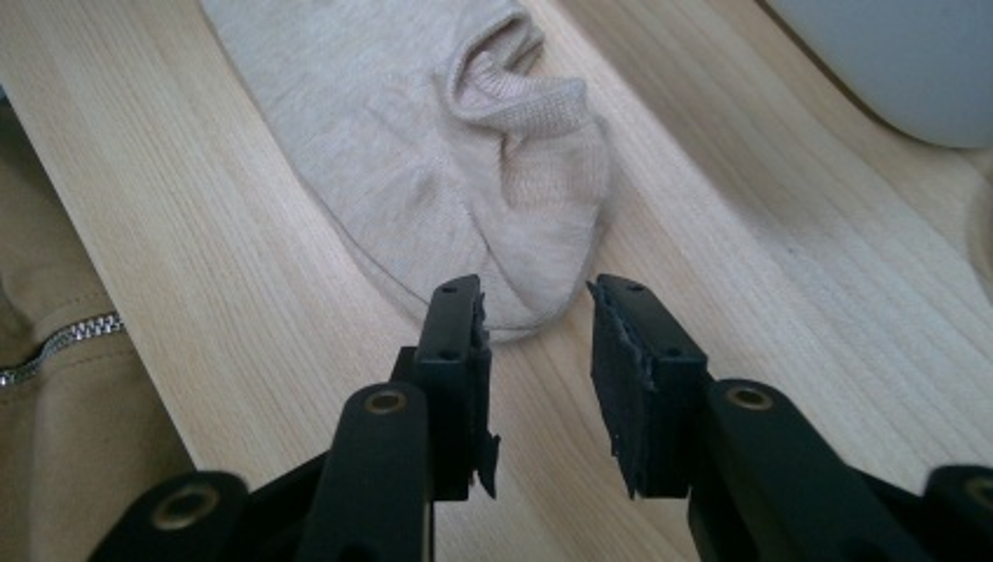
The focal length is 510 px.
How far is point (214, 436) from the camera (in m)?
0.155
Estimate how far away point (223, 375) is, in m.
0.157
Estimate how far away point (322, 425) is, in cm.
15.1
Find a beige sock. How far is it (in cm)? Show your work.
Pixel: (446, 151)
Edges: (321, 198), (536, 56)
Apparent size = √((536 − 321)² + (198 − 56)²) = 258 px
Real size ≈ 8.1 cm
Distance from the camera = focal length × real size / apparent size = 510 × 8.1 / 258 = 16.0 cm
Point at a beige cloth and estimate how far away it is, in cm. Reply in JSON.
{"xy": [92, 446], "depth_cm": 16.2}
